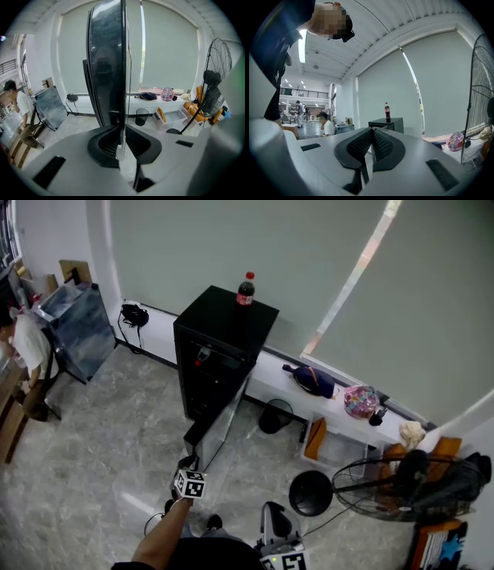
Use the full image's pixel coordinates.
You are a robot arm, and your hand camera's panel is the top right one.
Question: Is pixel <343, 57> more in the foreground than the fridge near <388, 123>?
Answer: No

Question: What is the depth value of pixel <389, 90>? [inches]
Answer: I'd estimate 47.0in.

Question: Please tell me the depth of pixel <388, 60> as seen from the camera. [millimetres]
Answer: About 1238mm from the camera.

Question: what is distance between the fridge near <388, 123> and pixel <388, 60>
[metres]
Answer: Straight line: 1.380m.

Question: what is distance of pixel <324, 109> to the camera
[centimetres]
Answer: 539.6cm or so.

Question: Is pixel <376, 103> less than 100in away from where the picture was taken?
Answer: Yes

